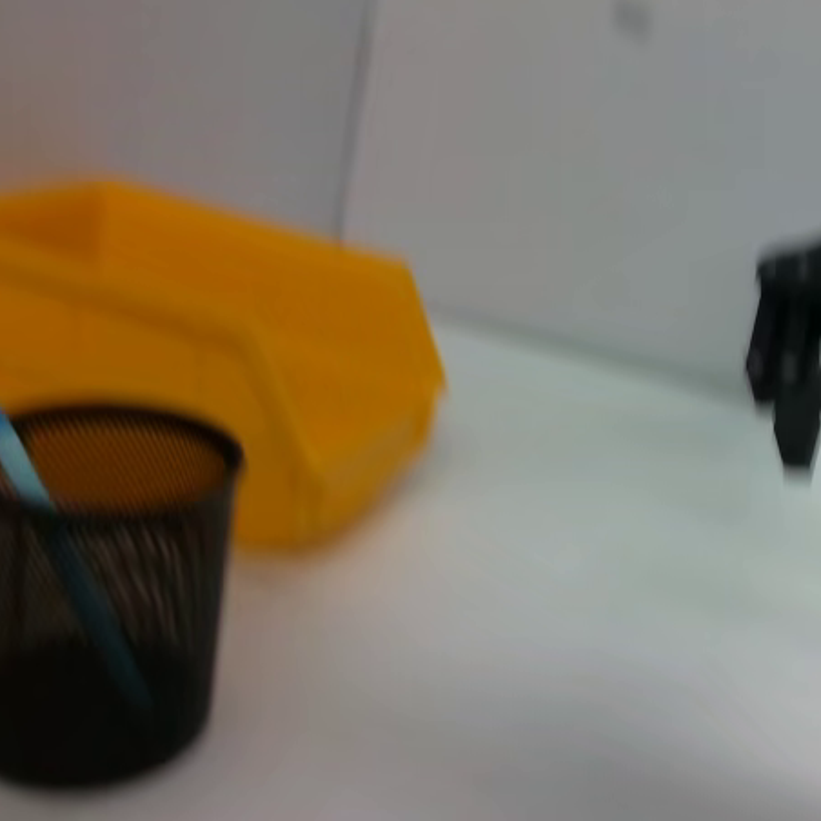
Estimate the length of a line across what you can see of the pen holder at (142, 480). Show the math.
Real size ≈ 12.1 cm
Edge pixels: (116, 407), (116, 780)
Apparent size = 780 - 407 = 373 px
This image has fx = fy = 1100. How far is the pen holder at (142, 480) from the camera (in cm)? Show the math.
Depth = focal length * real size / apparent size = 1100 * 12.1 / 373 = 35.7 cm
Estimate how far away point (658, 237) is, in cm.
83.2
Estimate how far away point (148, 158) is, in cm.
64.7
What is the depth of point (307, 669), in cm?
42.8
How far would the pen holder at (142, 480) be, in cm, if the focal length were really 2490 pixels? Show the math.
Depth = focal length * real size / apparent size = 2490 * 12.1 / 373 = 80.8 cm
